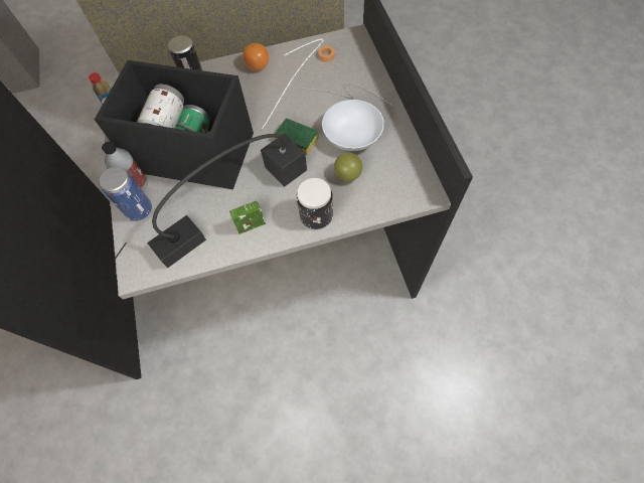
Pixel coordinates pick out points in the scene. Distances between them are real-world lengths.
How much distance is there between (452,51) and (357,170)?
5.551ft

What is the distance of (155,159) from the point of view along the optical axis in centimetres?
117.6

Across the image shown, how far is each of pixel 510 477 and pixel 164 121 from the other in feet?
5.30

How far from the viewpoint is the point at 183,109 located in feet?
3.92

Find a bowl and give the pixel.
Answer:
(352, 125)

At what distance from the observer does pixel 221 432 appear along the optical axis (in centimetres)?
167.1

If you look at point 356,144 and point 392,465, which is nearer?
point 356,144

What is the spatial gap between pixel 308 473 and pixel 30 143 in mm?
1446

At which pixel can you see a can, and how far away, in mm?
(184,52), 1323 mm

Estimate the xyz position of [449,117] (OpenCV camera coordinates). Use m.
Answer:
(0.653, -0.639, 2.280)

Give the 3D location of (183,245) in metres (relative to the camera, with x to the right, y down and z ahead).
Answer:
(-0.344, 0.008, 1.109)

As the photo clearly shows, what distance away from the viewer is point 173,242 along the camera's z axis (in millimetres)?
1109

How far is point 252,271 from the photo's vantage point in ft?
6.40

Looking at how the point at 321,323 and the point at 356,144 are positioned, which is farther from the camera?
the point at 321,323

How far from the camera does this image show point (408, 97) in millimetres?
1283

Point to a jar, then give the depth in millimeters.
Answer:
(162, 107), 1094 millimeters

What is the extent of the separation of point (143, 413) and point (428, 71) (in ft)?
7.04

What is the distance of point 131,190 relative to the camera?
3.598 ft

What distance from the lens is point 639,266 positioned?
1.89m

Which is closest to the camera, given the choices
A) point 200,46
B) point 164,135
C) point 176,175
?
point 164,135
